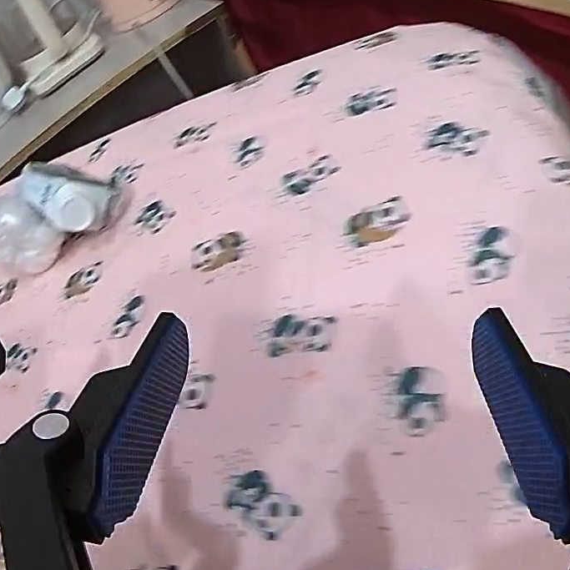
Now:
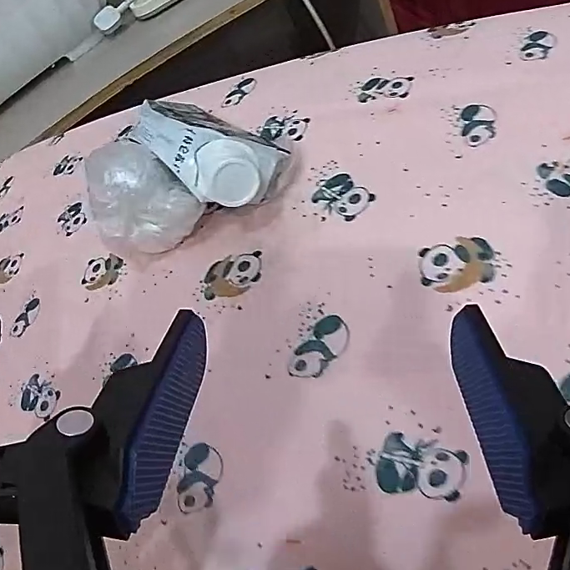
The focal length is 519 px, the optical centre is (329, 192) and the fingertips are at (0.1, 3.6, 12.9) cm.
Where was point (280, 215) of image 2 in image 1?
[114, 236]
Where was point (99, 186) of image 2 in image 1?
out of view
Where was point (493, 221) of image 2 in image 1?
[245, 220]
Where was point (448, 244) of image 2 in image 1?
[213, 239]
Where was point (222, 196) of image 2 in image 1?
[69, 224]
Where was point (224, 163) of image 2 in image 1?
[67, 199]
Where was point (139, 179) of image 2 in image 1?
[18, 218]
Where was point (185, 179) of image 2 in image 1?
[48, 216]
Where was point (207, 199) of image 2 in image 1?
[63, 228]
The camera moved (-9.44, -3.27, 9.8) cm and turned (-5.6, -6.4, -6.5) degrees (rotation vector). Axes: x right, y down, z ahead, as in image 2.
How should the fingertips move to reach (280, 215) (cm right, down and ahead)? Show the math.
Same point in image 1: (114, 236)
Lens distortion: too large to triangulate
Depth by eye: about 28.9 cm
Right of the camera = (x - centre x) * depth / focal length = (280 - 329) * 28.9 / 519 = -2.7 cm
Down from the camera = (y - centre y) * depth / focal length = (215 - 192) * 28.9 / 519 = 1.3 cm
From the fingertips = (right, down, depth) - fingertips = (-2.7, 1.3, 28.9) - (0.1, 3.6, 12.9) = (-2.8, -2.3, 16.0) cm
Is that point where the fingertips would close? no
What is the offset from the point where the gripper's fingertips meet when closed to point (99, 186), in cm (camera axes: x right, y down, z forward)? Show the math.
Same point in image 1: out of view, so can't triangulate
Depth by eye: about 27.5 cm
Right of the camera: about -13.1 cm
Down from the camera: about -0.3 cm
From the fingertips = (right, down, depth) - fingertips = (-13.1, -0.3, 27.5) - (0.1, 3.6, 12.9) = (-13.2, -3.9, 14.6) cm
Is that point where the fingertips would close? no
